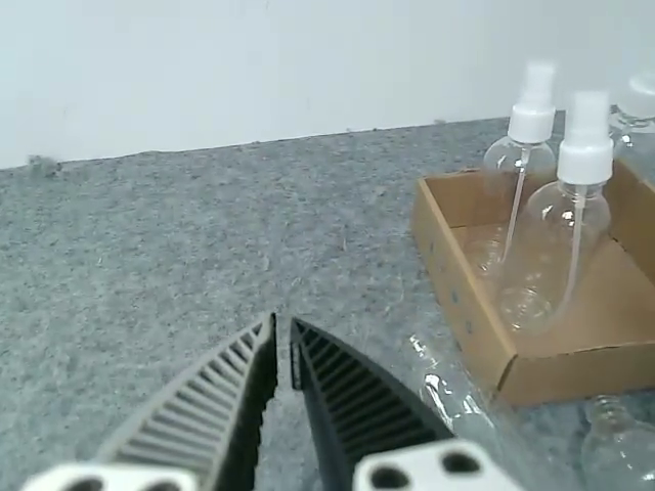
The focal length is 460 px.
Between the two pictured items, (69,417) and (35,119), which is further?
(35,119)

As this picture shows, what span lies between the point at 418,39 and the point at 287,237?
245mm

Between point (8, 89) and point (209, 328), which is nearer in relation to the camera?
point (209, 328)

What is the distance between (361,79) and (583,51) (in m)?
0.219

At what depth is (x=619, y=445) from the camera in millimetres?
219

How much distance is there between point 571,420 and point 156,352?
0.717 feet

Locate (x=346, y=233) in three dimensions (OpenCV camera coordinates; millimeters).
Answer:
(14, -10, 318)

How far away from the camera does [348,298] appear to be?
27.9 centimetres

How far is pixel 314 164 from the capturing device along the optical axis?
15.16 inches

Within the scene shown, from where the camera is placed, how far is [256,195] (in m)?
0.355

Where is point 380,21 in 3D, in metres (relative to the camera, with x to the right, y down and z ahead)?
(0.048, -0.204, 0.417)

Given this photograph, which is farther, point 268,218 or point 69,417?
point 268,218

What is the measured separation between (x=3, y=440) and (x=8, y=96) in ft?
1.071

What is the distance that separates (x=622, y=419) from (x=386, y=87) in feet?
1.119

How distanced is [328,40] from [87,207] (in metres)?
0.252

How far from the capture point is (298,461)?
8.51 inches

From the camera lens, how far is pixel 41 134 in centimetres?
44.0

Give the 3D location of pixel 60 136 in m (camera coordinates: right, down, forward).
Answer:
(-0.255, -0.107, 0.445)

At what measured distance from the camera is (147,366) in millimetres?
252

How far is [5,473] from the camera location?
218 millimetres

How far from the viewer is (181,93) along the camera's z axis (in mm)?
429
